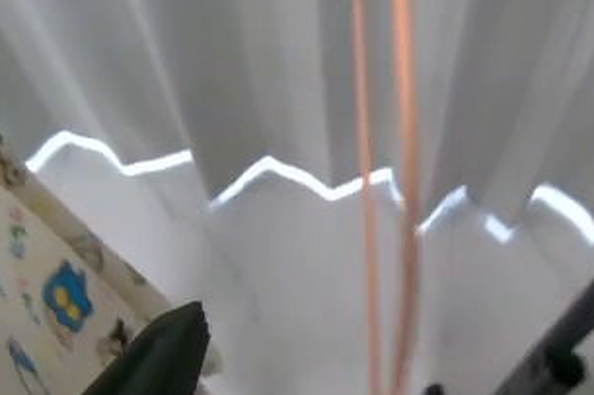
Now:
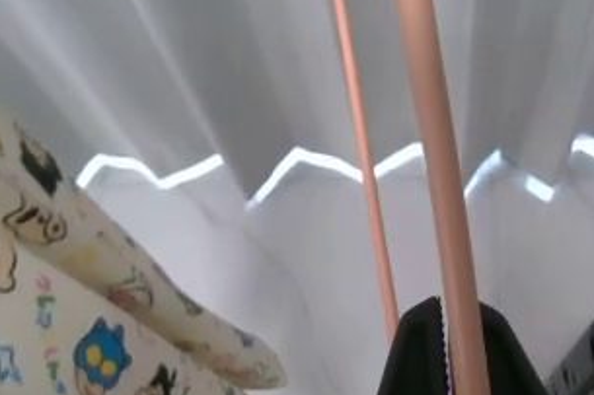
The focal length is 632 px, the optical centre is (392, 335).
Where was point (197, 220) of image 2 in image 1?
[156, 212]
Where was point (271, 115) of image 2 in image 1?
[247, 121]
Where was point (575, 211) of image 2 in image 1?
[529, 254]
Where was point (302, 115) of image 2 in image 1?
[278, 127]
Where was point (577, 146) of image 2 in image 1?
[538, 194]
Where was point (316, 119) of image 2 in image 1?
[292, 133]
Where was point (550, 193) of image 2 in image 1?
[507, 234]
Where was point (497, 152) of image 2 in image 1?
[462, 188]
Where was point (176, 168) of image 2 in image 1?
[142, 157]
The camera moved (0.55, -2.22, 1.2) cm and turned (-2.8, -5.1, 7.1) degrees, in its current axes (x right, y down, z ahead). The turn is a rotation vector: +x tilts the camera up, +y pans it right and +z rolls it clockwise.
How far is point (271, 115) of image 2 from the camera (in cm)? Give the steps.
In image 1: (247, 121)
Lens distortion: small
Corrected for the turn = (247, 121) rotated by (2.8, 5.1, -7.1) degrees = (276, 107)
Parallax in y = 107 - 115 = -8 px, too small to triangulate
Depth by eye ≈ 109.4 cm
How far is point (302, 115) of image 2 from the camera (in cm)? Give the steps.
In image 1: (278, 127)
Lens distortion: small
Corrected for the turn = (278, 127) rotated by (2.8, 5.1, -7.1) degrees = (307, 108)
Parallax in y = 108 - 115 = -7 px, too small to triangulate
Depth by eye ≈ 110.2 cm
